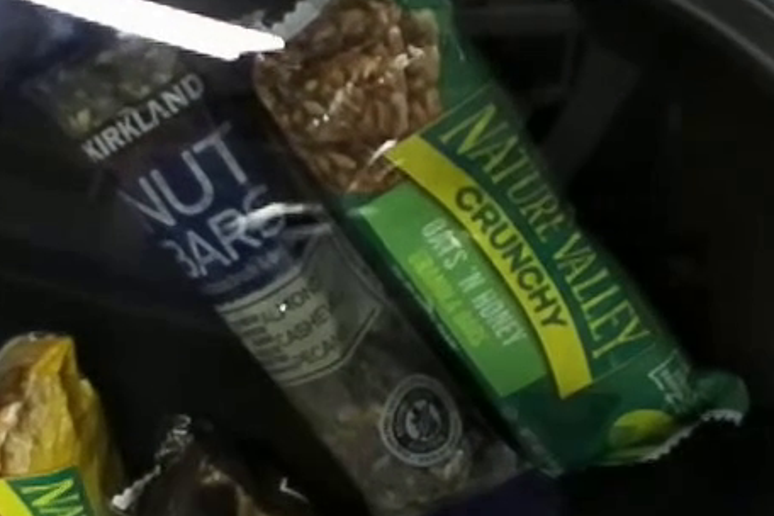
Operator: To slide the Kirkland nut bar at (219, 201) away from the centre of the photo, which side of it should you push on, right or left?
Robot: right
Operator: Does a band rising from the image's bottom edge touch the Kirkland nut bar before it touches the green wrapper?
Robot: yes
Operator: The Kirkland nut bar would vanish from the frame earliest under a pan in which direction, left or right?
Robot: right
